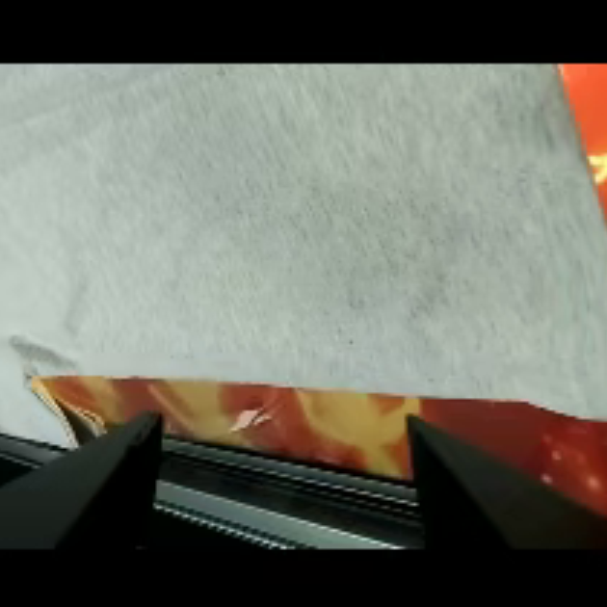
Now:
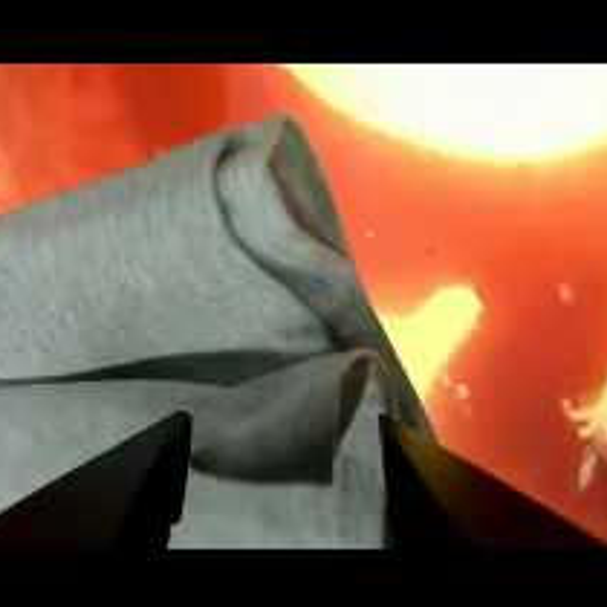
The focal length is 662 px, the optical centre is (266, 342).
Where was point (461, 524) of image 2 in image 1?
on the gripper
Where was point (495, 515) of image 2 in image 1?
on the gripper
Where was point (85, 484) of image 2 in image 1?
on the gripper
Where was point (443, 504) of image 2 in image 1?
on the gripper
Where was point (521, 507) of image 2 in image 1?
on the gripper
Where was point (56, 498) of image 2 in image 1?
on the gripper
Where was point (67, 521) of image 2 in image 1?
on the gripper
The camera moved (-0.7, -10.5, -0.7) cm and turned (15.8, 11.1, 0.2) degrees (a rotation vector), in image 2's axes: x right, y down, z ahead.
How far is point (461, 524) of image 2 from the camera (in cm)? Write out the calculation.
Same point in image 1: it moves with the camera, so can't triangulate
Depth by eye ≈ 11.0 cm
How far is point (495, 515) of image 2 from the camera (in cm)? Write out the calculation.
Same point in image 1: it moves with the camera, so can't triangulate
Depth by eye ≈ 10.9 cm
